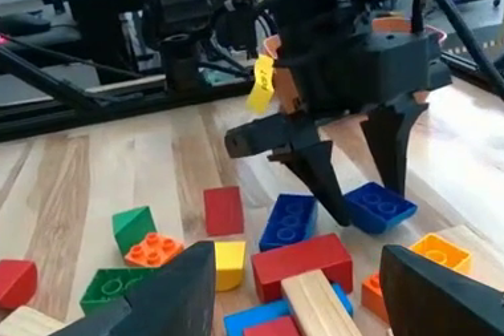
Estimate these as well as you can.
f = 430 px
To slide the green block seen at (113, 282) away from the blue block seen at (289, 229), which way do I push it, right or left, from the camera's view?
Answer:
left
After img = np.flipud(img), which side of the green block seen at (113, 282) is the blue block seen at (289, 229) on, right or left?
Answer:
right
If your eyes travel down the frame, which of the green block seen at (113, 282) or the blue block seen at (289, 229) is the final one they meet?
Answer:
the green block
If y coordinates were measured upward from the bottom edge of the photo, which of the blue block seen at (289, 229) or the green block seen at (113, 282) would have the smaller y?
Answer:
the green block
